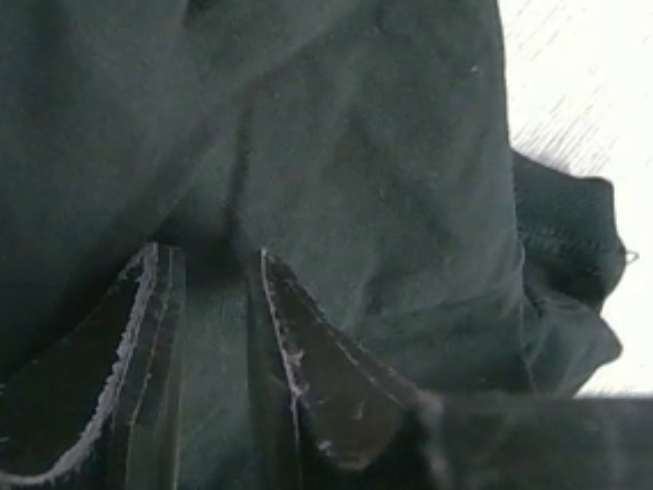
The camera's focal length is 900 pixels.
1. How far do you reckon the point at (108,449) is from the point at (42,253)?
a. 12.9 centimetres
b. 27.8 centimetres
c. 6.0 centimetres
c. 6.0 centimetres
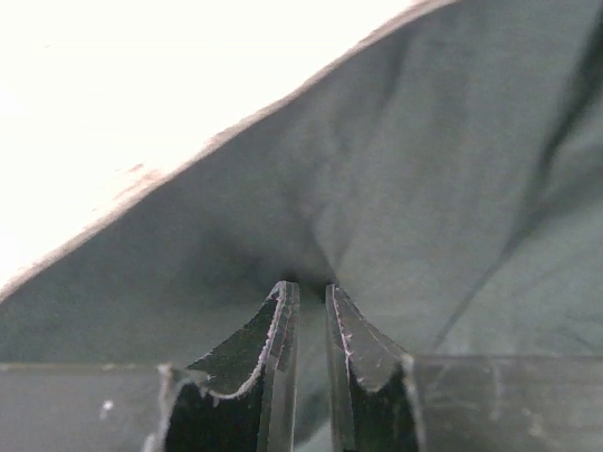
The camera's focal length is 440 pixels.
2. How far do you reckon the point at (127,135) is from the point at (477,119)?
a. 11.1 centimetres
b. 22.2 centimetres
a. 11.1 centimetres
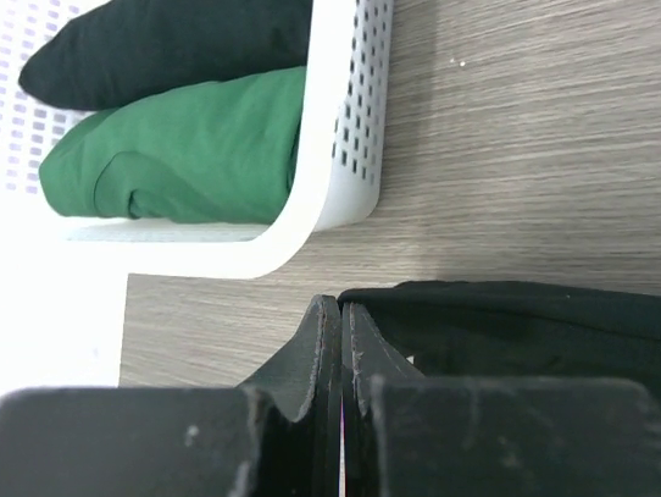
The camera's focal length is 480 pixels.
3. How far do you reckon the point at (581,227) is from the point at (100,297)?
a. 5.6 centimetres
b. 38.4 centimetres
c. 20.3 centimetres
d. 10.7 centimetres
b. 38.4 centimetres
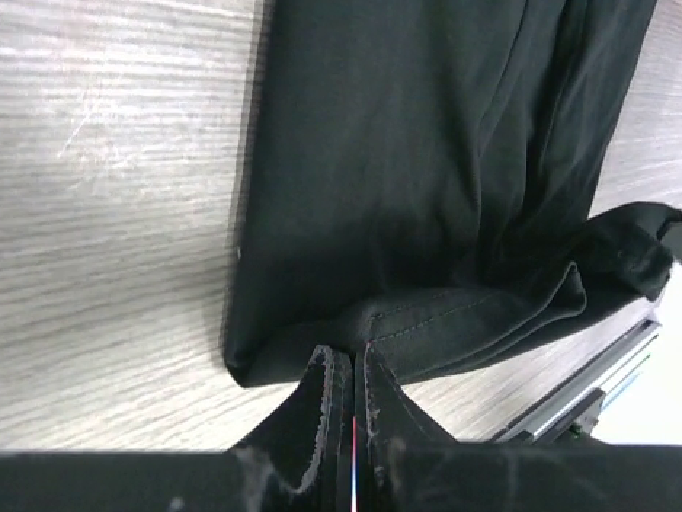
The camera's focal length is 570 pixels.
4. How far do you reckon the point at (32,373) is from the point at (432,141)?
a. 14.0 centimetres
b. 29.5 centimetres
a. 14.0 centimetres
